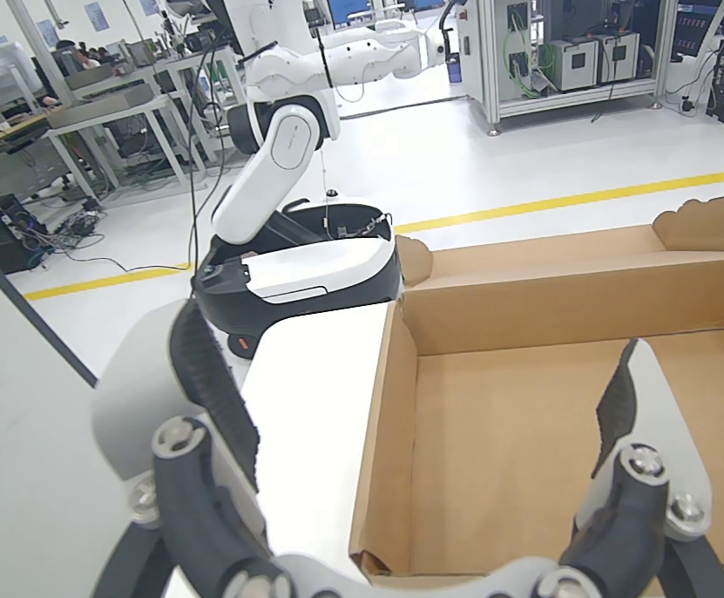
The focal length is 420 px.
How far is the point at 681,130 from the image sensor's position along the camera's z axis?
2284mm

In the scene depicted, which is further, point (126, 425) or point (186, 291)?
point (186, 291)

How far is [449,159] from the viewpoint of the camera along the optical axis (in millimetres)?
2673

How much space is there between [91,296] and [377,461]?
261.9 centimetres

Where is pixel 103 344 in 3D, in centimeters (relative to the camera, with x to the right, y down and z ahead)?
(-117.9, 21.1, 200.2)

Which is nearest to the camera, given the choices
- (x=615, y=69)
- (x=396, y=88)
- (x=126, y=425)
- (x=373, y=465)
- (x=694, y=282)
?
(x=126, y=425)

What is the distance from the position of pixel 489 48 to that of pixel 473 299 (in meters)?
2.814

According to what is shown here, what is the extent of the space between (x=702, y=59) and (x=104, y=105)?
4.147m

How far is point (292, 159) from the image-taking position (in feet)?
4.274

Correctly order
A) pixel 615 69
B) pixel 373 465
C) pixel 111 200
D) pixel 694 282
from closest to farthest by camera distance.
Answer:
pixel 373 465 → pixel 694 282 → pixel 615 69 → pixel 111 200

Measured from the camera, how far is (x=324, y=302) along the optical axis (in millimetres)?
1376

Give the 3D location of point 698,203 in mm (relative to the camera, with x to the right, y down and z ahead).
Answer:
(356, -103, 400)

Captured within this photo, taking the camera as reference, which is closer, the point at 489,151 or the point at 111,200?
the point at 489,151

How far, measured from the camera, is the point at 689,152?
2067 millimetres

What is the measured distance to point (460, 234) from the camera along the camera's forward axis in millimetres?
1987

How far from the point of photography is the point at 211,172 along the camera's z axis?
11.675 feet

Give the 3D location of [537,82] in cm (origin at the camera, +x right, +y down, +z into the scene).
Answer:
(119.1, -148.5, 276.3)

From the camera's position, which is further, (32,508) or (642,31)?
(642,31)

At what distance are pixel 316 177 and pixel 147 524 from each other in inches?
117.71

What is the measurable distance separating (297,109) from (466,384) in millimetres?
1105

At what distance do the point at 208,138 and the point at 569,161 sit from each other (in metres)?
2.834

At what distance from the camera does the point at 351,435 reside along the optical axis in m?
0.346

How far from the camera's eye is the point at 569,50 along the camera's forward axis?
2.535 m
